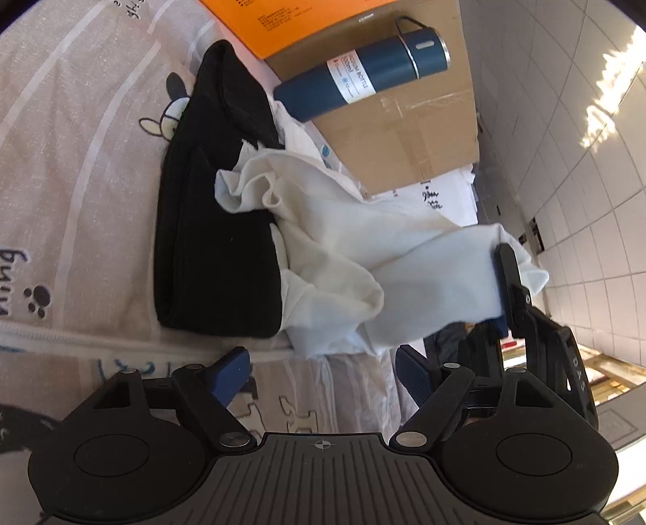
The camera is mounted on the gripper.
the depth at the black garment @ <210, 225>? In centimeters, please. Close to 14.8 cm.
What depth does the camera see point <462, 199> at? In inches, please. 27.6 in.
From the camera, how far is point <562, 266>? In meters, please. Approximately 3.271 m.
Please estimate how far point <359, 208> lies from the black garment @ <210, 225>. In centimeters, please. Straight line: 8.2 cm.
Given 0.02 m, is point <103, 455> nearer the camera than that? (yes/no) No
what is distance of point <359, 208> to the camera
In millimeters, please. 166 mm from the camera.
